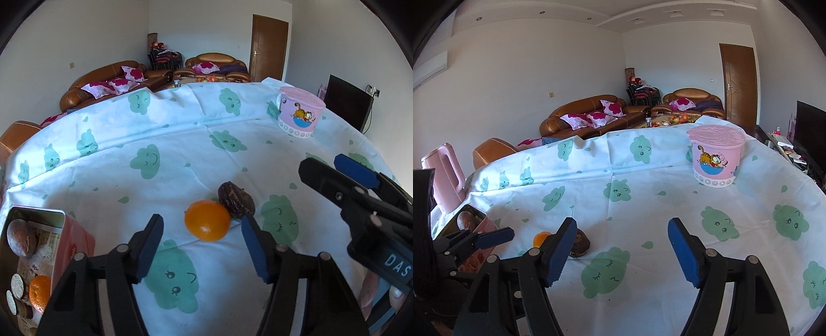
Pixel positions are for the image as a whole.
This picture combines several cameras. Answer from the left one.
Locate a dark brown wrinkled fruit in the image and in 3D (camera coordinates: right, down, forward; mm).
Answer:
(236, 203), at (30, 23, 132)

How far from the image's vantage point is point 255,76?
10.460 ft

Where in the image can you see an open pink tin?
(38, 211)

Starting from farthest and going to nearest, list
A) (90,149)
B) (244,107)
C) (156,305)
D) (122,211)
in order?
(244,107) > (90,149) > (122,211) > (156,305)

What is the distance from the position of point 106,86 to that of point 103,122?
2.041 meters

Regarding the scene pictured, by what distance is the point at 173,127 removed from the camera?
0.866 ft

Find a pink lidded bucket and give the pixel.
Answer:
(299, 113)

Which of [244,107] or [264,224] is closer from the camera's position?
[264,224]

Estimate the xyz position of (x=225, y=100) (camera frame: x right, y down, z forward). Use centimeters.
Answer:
(4.6, -15.1, 28.6)

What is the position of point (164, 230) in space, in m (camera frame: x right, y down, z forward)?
(-0.036, 0.051, 0.142)

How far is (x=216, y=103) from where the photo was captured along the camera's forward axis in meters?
0.281

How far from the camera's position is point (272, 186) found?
0.180 meters

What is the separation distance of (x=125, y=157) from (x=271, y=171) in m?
0.211

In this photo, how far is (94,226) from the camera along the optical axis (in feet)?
0.451

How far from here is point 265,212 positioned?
0.155 meters

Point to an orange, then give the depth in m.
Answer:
(207, 220), 0.121 m

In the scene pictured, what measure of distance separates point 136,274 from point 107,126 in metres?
0.258

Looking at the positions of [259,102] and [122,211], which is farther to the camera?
[259,102]

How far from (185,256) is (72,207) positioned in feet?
0.516

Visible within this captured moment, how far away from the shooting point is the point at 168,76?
2.655m

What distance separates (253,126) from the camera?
11.19 inches
